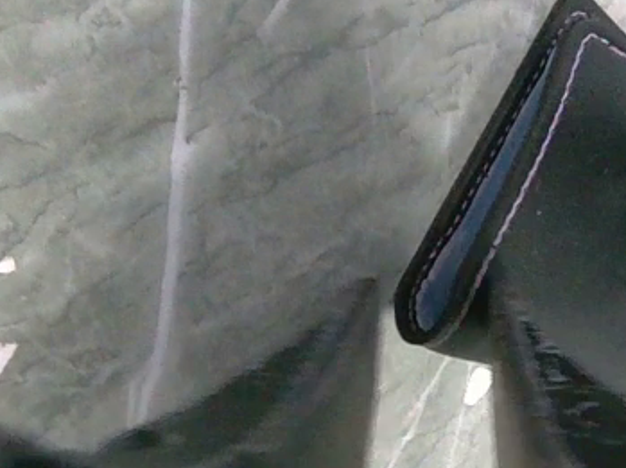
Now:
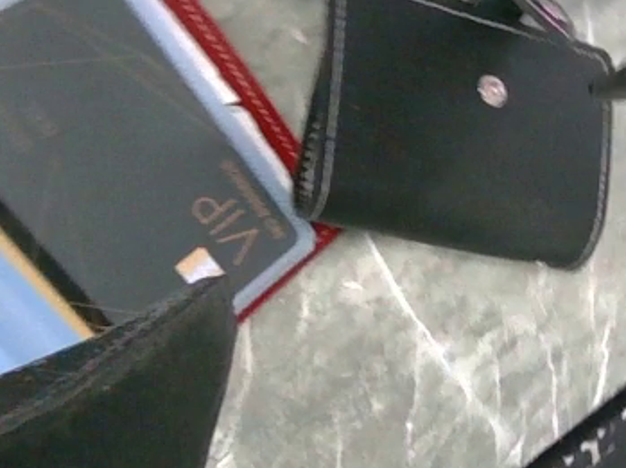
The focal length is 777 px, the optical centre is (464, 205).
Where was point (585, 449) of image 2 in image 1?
out of view
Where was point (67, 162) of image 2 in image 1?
out of view
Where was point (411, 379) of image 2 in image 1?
out of view
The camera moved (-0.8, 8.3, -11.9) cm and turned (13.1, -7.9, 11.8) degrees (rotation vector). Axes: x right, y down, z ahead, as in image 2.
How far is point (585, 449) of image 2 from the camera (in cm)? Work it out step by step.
Match in image 1: out of view, so can't triangulate
Depth by eye ≈ 28.7 cm
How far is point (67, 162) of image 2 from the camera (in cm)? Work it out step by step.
Match in image 1: out of view, so can't triangulate
Depth by eye ≈ 17.9 cm
